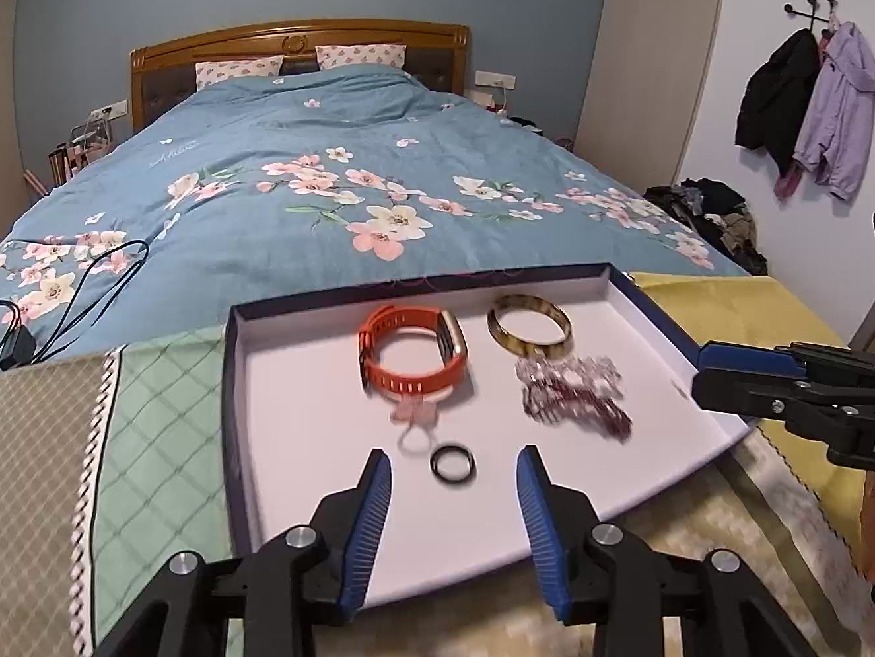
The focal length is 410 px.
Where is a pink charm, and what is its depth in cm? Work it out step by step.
Position in the image: (413, 410)
Endpoints: (395, 408), (437, 416)
Span in pixels = √((437 - 395)² + (416 - 408)²) = 43 px
Actual span ≈ 2.3 cm
Distance = focal length × actual span / span in pixels = 410 × 2.3 / 43 = 21.9 cm
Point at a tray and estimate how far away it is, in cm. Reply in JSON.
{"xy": [303, 425], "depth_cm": 20.5}
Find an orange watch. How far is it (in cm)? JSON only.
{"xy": [391, 318], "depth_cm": 25.9}
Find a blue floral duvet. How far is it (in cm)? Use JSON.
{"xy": [406, 166], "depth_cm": 82.5}
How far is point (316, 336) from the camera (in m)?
0.255
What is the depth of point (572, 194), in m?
0.860
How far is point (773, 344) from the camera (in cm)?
33.4
